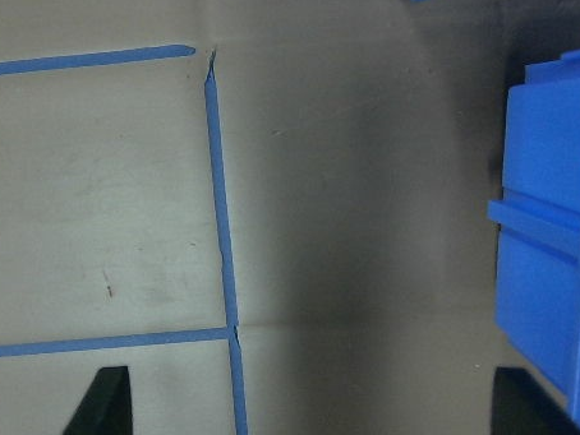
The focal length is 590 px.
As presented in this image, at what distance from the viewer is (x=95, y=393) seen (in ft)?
0.41

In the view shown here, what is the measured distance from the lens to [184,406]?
504mm

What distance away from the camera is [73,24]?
0.46 m

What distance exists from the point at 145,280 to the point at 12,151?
153mm

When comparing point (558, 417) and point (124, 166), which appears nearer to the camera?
point (558, 417)

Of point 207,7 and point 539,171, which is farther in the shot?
point 207,7

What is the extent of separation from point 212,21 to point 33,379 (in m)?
0.34

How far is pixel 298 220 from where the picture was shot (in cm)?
48.4

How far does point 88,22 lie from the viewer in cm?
46.0

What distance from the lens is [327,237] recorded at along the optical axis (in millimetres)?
486

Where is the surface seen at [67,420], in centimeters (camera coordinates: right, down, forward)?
(-19.2, 17.5, 50.5)

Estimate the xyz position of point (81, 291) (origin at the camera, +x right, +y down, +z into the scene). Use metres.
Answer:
(-0.175, 0.062, 0.490)

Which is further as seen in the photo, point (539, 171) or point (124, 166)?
point (124, 166)

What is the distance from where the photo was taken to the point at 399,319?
1.629 ft

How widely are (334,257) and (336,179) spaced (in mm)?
64

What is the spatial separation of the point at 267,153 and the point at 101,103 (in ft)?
0.46

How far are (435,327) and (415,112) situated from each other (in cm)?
17.6

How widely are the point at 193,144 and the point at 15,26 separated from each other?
0.568ft

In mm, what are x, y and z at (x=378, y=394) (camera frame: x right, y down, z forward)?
(73, 147, 505)

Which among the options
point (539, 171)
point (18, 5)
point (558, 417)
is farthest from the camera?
point (18, 5)

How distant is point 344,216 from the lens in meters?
0.48

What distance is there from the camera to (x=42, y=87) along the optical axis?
466 mm

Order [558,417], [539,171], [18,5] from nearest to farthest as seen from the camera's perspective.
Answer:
[558,417] → [539,171] → [18,5]
